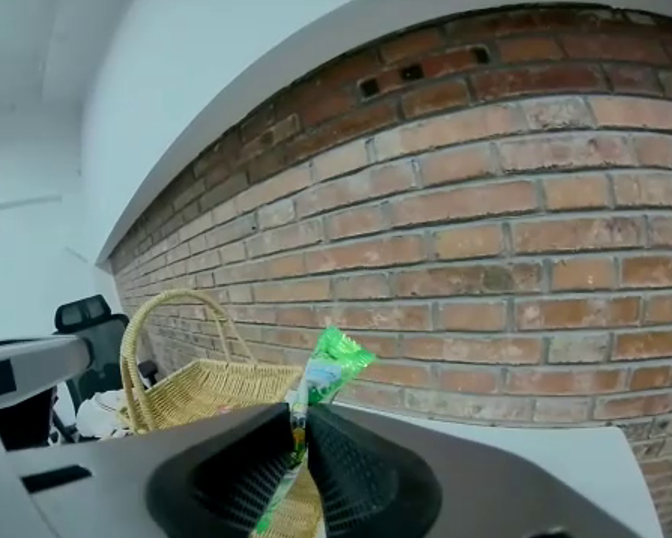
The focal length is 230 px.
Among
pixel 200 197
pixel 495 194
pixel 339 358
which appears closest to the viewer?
pixel 339 358

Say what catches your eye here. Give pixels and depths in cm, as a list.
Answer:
- green packet (332,359): 10.9 cm
- basket (199,383): 27.8 cm

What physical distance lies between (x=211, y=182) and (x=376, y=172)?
18.80 inches

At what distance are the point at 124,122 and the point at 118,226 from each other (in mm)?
483

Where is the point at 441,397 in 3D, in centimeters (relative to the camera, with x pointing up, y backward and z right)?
(-23.5, -37.9, 20.5)

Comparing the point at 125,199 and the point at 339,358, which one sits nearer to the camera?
the point at 339,358

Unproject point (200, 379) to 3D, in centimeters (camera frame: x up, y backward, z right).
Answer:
(-16.8, -28.5, -20.4)

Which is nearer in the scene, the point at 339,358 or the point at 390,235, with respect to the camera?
the point at 339,358

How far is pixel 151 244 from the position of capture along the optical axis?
2.834 ft

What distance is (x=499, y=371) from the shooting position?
0.328m

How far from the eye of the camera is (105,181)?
2.552 ft

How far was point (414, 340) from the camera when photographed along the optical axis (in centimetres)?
39.4

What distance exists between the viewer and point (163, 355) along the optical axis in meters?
1.043

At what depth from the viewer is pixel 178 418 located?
20.9cm

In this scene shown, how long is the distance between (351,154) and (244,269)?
384 mm

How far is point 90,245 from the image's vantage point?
127.4 centimetres

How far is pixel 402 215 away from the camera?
376 millimetres

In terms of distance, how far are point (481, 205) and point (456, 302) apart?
15.5 cm
